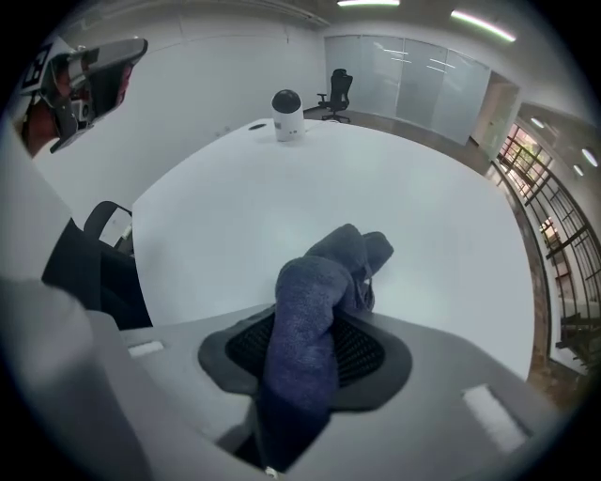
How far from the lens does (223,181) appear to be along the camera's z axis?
0.225 meters

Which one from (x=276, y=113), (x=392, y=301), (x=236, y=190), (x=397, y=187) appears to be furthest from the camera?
(x=276, y=113)

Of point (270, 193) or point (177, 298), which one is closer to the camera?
point (177, 298)

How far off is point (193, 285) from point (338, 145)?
337 mm

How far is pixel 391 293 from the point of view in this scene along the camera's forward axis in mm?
105

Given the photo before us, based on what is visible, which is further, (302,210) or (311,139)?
(311,139)

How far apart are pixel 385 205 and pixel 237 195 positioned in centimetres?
20.6

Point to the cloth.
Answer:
(329,272)

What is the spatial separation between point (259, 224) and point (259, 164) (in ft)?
0.489

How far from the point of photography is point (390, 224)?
14.3cm

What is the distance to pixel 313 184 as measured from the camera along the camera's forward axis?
0.632 feet

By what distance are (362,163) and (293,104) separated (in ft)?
0.622

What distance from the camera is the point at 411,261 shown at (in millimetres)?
117

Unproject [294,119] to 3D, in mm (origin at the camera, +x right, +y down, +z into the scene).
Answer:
(-21, -254, 256)

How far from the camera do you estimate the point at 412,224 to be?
14.1cm

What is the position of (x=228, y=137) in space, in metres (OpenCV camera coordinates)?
(-0.255, -0.336, 0.388)

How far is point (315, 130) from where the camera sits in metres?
0.328

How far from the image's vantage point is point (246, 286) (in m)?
0.122
